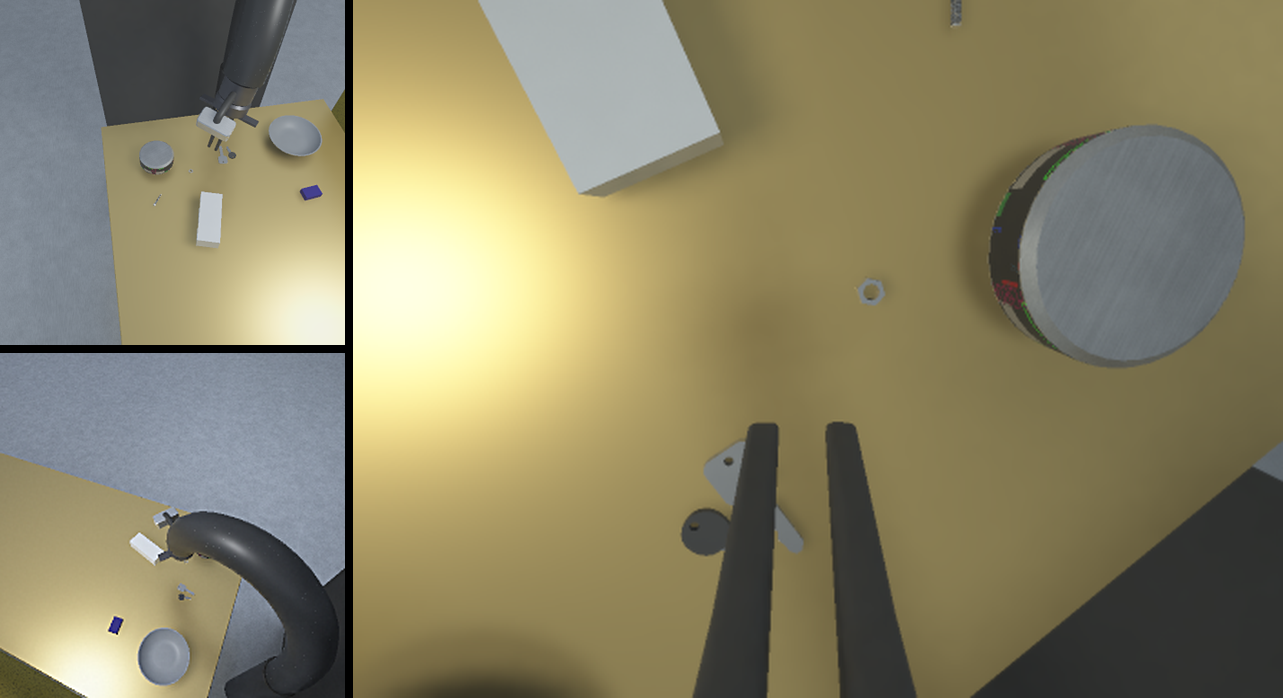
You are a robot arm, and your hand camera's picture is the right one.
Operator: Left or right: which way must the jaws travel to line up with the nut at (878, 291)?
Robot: Right
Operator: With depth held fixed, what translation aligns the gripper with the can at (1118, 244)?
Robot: Right: 0.109 meters, up: 0.016 meters
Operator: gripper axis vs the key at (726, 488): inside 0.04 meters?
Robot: No
